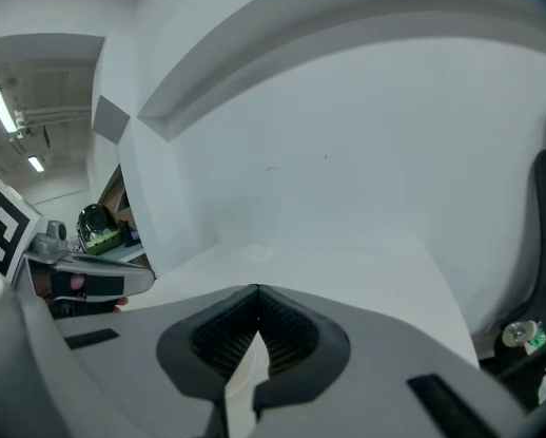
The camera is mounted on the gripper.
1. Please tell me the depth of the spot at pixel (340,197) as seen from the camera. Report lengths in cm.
It's 43.1 centimetres away.
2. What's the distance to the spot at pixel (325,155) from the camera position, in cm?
Somewhere near 41.0 centimetres.
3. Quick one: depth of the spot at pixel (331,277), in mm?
Roughly 376 millimetres.
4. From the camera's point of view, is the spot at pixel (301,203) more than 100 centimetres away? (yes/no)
No.
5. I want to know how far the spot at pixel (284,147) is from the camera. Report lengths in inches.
Approximately 17.8 inches.
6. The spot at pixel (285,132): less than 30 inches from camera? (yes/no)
Yes.
